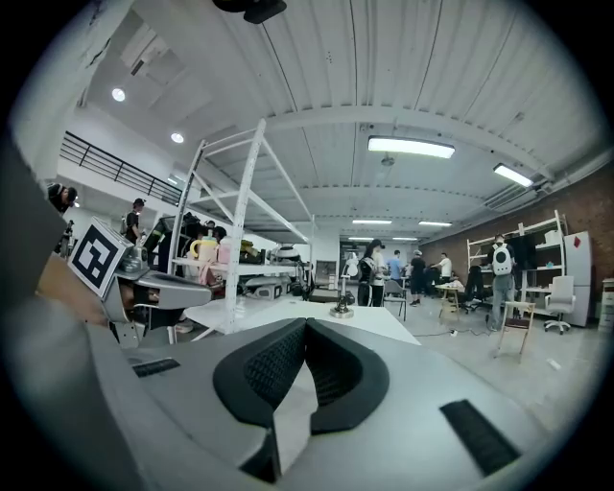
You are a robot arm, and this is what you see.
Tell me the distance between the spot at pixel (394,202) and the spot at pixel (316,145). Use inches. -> 111.9 in.
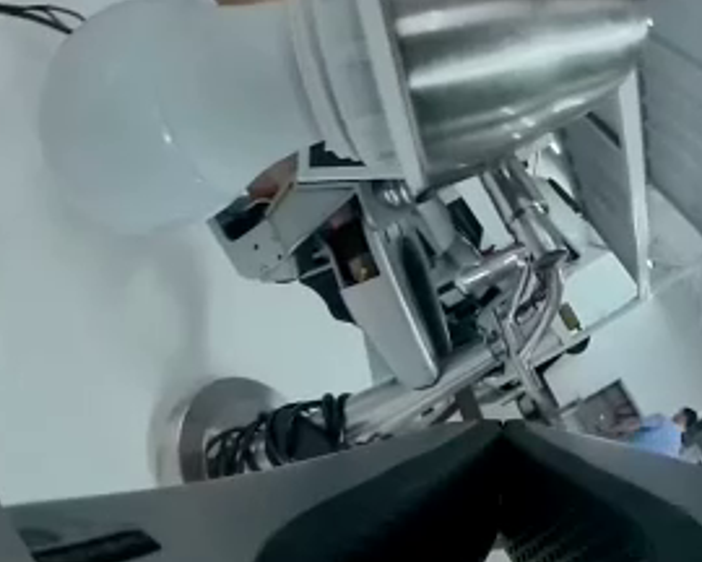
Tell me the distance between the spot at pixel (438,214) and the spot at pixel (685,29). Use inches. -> 39.4 in.
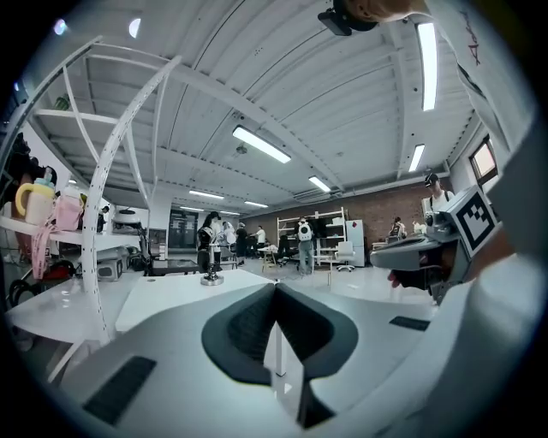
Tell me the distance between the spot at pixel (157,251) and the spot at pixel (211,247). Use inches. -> 202.8 in.
